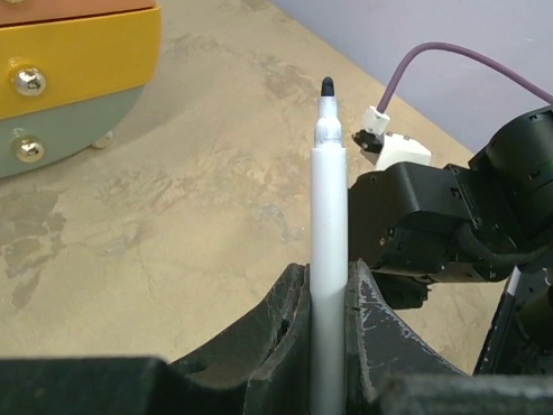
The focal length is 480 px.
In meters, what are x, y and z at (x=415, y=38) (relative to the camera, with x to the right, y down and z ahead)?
(0.217, -0.264, 0.723)

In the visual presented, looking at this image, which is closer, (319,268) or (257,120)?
(319,268)

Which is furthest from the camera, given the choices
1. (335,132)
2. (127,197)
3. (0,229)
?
(127,197)

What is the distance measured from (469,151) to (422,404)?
771 millimetres

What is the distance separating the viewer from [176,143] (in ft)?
1.849

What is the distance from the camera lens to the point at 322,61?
0.748 m

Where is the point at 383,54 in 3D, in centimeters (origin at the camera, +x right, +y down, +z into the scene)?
(17.5, -25.1, 76.8)

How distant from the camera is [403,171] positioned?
0.264 m

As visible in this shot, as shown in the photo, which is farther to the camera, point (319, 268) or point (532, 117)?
point (532, 117)

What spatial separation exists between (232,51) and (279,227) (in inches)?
11.60

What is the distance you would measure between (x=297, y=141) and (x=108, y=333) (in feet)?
1.050

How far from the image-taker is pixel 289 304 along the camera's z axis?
10.8 centimetres

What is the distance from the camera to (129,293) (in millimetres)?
448

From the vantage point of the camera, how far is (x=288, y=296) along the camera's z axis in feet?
0.372

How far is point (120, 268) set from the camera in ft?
1.504

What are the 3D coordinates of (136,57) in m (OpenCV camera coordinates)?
(-0.118, -0.129, 0.434)

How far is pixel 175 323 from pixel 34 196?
175 millimetres

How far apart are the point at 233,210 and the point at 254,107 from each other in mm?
171

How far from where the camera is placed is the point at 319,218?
0.371ft

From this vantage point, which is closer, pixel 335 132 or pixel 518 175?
pixel 335 132

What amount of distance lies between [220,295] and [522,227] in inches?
11.48

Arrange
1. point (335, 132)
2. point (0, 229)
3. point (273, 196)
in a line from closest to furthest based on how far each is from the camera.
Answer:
point (335, 132) → point (0, 229) → point (273, 196)

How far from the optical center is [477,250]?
26.3cm
